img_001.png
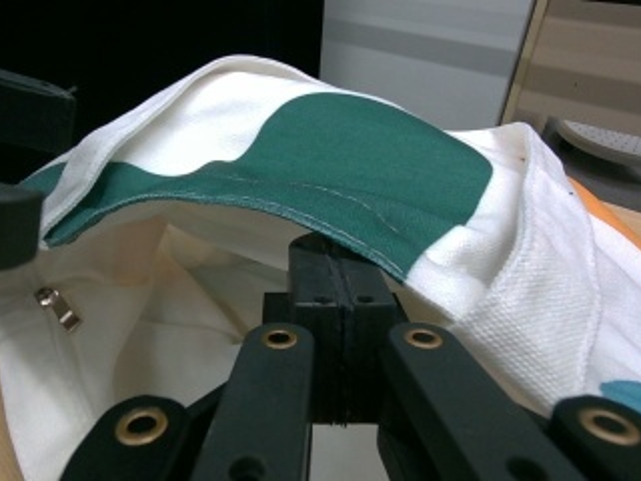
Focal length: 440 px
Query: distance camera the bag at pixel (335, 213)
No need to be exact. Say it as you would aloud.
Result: four inches
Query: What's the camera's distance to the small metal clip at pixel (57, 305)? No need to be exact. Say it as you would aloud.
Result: eight inches
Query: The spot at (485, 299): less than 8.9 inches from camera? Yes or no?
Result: yes
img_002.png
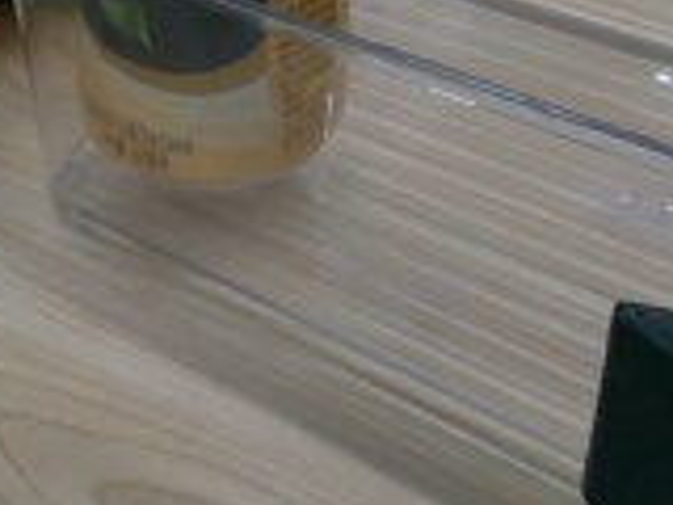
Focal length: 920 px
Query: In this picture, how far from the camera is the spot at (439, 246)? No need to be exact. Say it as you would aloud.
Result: seven inches
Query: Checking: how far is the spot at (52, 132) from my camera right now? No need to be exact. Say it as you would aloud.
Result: eight inches
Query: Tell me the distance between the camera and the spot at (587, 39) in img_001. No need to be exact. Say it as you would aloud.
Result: forty-eight inches
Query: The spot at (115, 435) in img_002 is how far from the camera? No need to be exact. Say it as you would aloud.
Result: seven inches
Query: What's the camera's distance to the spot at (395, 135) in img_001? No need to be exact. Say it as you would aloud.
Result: seven inches
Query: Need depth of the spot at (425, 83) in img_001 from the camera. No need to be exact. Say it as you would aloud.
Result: sixty inches
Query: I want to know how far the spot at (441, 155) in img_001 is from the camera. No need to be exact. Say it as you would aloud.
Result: six inches
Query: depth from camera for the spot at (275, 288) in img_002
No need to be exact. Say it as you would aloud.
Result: eight inches
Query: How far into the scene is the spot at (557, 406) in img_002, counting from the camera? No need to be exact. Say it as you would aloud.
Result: eight inches
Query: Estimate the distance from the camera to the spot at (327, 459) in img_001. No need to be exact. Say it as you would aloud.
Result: eight inches
